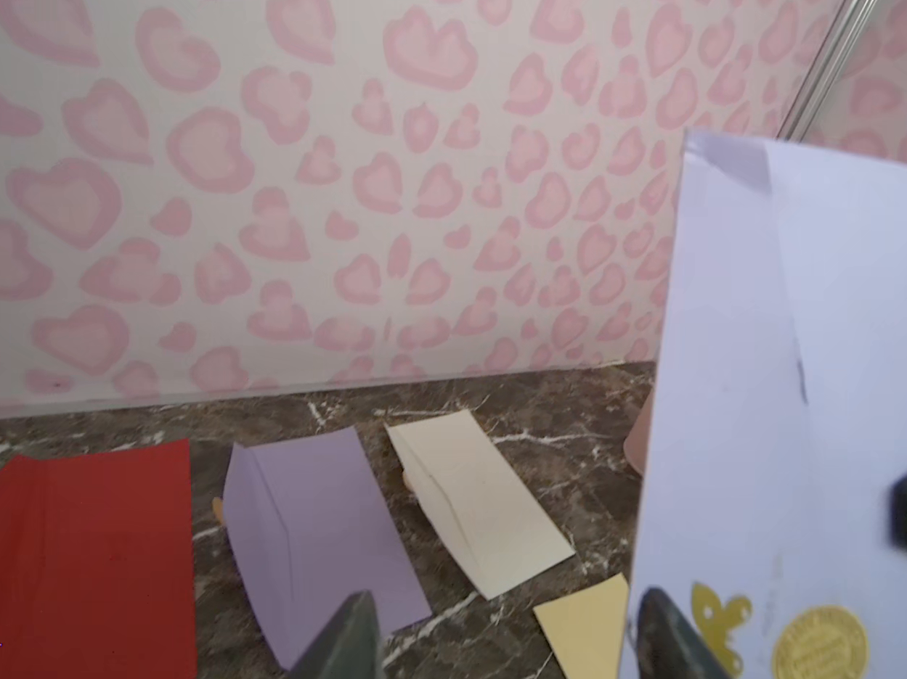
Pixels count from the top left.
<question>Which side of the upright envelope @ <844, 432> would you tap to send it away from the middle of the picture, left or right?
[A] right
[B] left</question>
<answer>B</answer>
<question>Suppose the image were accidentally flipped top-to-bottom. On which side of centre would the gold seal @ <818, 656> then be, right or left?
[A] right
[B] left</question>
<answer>A</answer>
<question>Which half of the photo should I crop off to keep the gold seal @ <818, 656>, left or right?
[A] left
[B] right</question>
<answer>A</answer>
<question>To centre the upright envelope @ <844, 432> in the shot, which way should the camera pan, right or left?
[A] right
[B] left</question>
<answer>A</answer>
